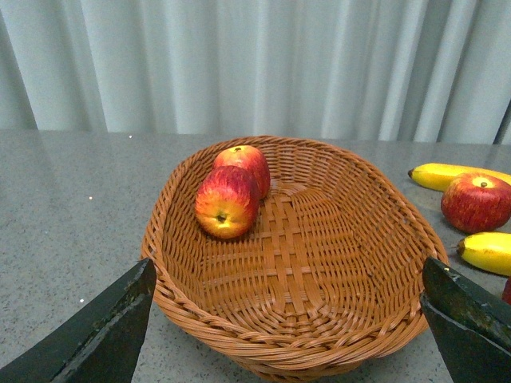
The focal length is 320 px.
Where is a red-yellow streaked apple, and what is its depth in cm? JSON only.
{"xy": [247, 157], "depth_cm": 37.0}
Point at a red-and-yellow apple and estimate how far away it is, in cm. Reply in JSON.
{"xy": [227, 193], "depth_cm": 30.7}
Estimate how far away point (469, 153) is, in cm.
60.6
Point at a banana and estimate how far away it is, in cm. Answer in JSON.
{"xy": [487, 250], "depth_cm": 31.0}
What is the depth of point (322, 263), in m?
0.308
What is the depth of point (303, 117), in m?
0.681
